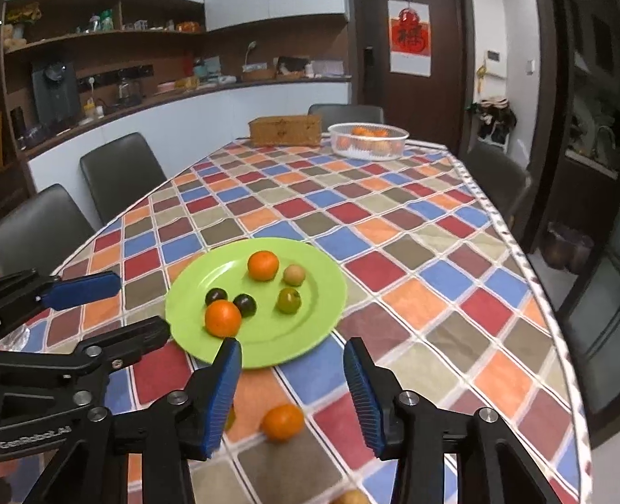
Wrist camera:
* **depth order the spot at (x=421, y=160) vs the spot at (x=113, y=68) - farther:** spot at (x=113, y=68)
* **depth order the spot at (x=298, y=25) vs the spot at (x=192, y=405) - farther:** spot at (x=298, y=25)
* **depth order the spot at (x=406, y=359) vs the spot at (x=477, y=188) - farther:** spot at (x=477, y=188)
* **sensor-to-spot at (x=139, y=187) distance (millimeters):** 1026
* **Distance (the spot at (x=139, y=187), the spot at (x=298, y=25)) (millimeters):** 1710
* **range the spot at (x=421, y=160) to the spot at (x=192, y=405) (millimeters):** 912
